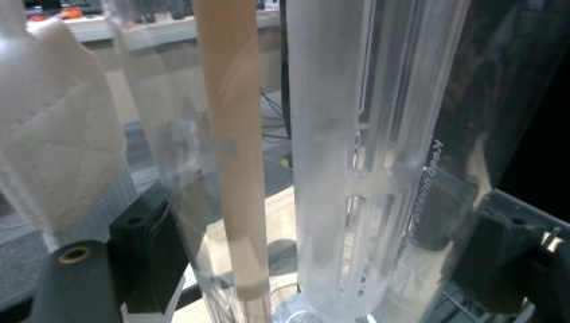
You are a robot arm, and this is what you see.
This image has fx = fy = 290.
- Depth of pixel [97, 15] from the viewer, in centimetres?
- ~122.8 cm
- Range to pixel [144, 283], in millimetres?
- ~68 mm
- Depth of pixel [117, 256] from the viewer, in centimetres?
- ~6.7 cm
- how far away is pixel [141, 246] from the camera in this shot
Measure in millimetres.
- ~66 mm
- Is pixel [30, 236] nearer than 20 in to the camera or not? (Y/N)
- N
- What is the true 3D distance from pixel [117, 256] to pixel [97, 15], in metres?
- ~1.529 m
